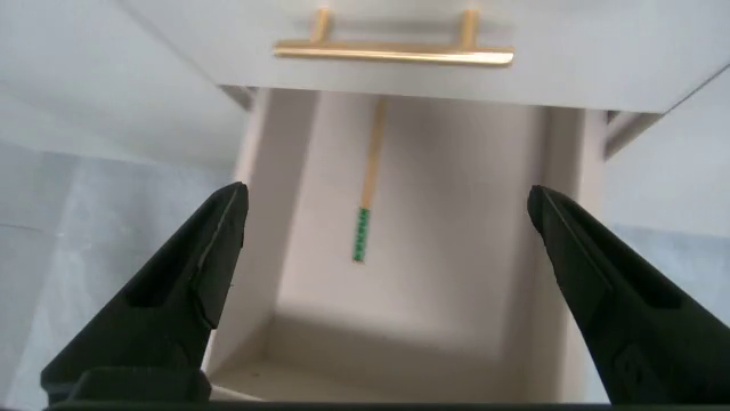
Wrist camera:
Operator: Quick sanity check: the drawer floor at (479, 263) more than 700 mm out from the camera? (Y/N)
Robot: N
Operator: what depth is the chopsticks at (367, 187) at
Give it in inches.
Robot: 19.7 in
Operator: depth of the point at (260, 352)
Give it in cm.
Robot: 48.3 cm
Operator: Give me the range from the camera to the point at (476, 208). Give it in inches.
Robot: 18.5 in
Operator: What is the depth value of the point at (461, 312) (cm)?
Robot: 45.7 cm
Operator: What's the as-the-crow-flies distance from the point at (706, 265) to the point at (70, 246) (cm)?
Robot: 150.2 cm
